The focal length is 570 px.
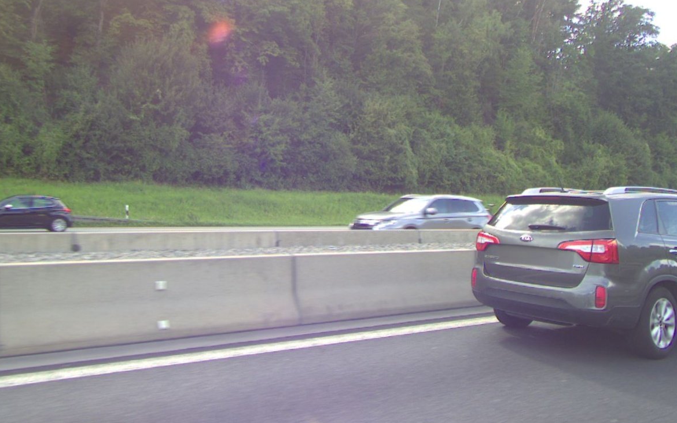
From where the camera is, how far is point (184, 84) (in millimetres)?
44457

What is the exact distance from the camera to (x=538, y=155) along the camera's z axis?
81.6m

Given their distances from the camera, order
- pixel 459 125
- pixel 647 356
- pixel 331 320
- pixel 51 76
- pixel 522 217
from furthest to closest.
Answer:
1. pixel 459 125
2. pixel 51 76
3. pixel 331 320
4. pixel 647 356
5. pixel 522 217

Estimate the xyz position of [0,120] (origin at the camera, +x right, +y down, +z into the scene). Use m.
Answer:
(-23.10, -5.98, 36.49)

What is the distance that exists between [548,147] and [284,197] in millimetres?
54141

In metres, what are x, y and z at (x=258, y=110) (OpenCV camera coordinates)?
(-7.30, -8.75, 50.99)

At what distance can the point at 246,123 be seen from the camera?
48.1 metres

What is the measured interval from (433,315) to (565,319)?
1.30 m

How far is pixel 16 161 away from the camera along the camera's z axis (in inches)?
1458

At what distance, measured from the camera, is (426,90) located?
244 ft

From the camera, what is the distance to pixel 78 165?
1530 inches

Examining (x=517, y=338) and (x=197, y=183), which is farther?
(x=197, y=183)

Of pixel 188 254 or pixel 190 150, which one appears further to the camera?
pixel 190 150

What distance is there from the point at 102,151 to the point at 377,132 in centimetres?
2631

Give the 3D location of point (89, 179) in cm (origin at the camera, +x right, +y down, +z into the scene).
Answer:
(-1721, -215, 3767)

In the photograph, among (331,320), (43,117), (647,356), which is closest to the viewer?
(647,356)

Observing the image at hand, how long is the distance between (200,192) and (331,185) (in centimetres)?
1731

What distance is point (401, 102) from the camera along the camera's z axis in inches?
2408

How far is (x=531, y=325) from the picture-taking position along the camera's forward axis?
4.99 m

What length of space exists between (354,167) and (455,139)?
1687 centimetres

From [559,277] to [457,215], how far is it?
3.61ft

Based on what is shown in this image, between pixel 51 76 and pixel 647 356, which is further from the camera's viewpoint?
pixel 51 76

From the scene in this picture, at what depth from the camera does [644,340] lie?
6.86 meters
